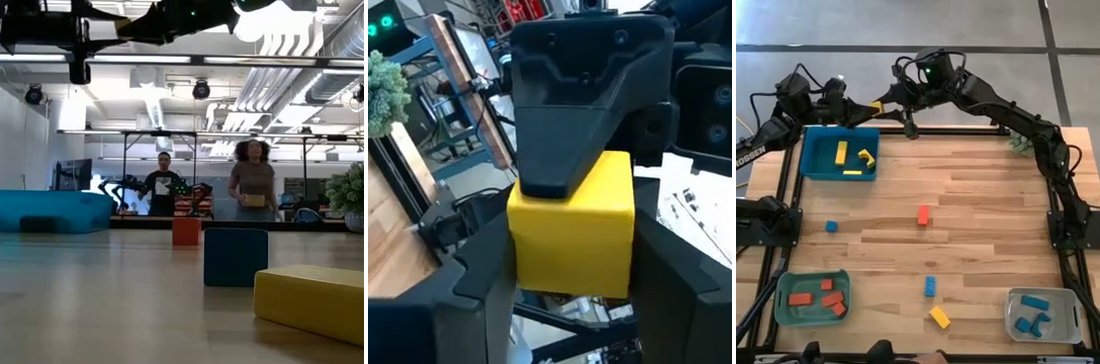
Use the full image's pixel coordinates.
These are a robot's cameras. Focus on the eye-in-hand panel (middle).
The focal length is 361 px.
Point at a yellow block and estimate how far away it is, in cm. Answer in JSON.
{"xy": [572, 231], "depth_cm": 8.7}
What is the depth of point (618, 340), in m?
0.792
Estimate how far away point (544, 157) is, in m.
0.096
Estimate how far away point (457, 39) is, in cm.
176.7
